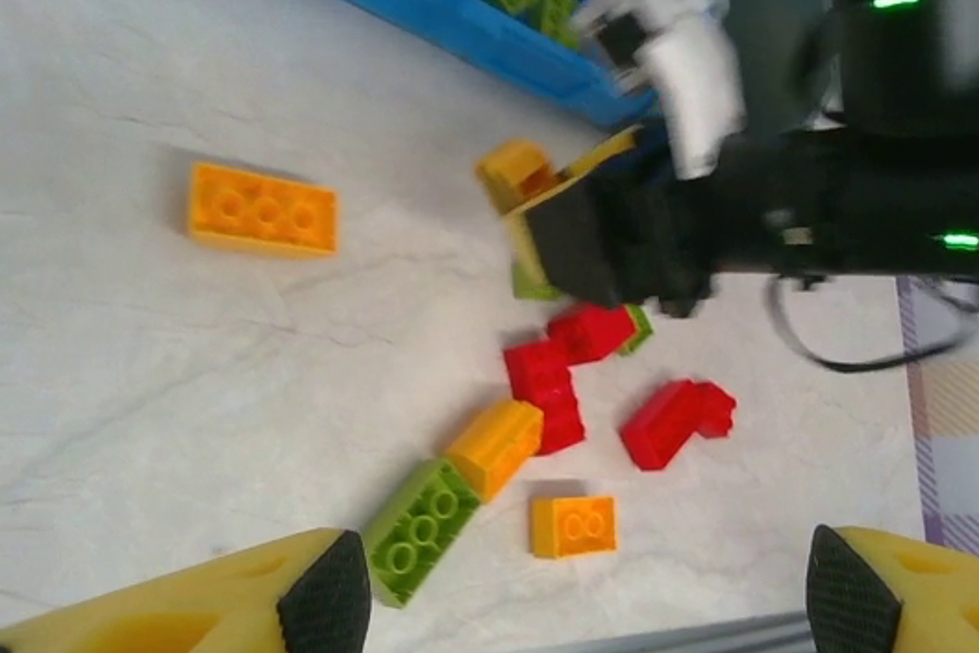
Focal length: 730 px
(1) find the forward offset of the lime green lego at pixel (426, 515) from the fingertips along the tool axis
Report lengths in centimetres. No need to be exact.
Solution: 19 centimetres
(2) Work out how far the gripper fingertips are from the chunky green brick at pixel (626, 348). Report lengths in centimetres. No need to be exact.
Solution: 38 centimetres
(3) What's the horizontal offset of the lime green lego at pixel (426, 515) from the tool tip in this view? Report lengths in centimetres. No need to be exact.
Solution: 7 centimetres left
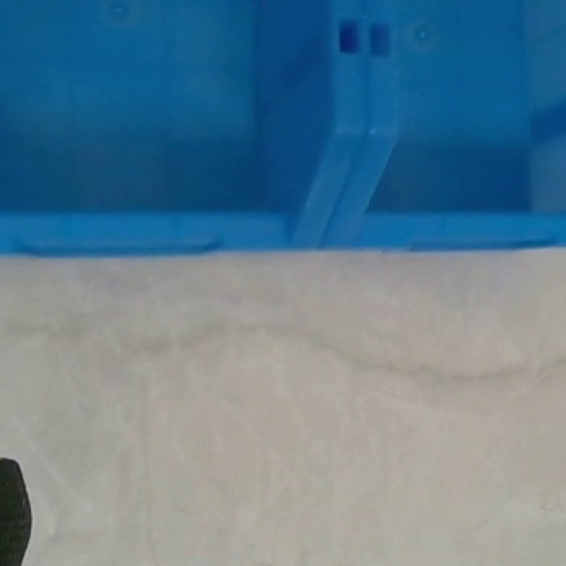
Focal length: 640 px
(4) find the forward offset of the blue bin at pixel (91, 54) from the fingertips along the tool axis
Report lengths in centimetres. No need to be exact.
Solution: 23 centimetres
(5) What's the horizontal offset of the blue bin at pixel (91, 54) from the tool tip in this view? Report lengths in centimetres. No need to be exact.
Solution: 10 centimetres left
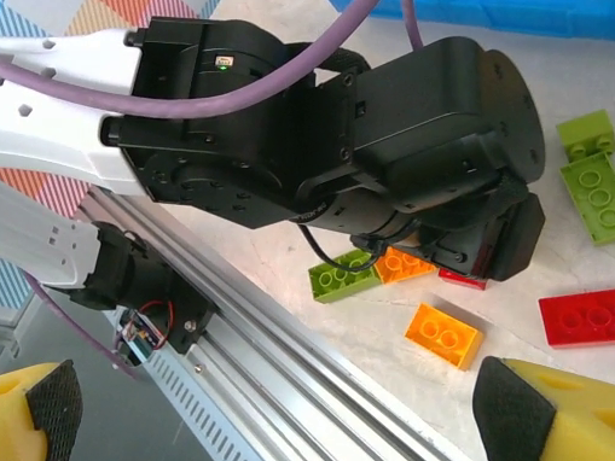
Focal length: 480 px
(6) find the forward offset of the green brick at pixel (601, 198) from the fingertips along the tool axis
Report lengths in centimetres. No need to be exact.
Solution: 23 centimetres
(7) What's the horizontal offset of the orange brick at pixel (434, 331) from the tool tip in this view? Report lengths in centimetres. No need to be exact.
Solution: 12 centimetres right
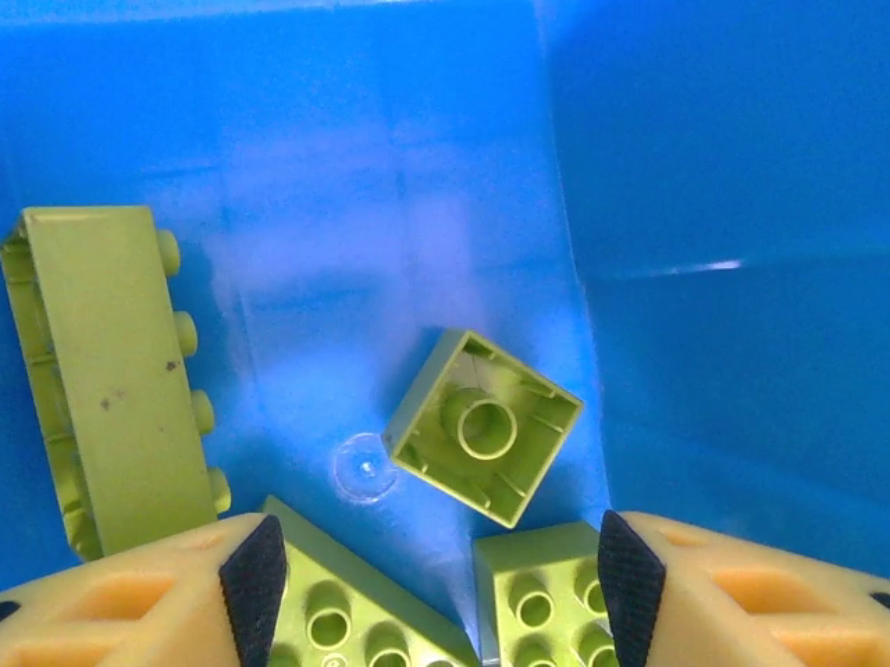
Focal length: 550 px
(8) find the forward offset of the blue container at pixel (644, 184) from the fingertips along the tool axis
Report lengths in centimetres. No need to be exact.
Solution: 4 centimetres
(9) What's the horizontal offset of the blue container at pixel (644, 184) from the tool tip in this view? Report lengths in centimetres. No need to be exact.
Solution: 4 centimetres right
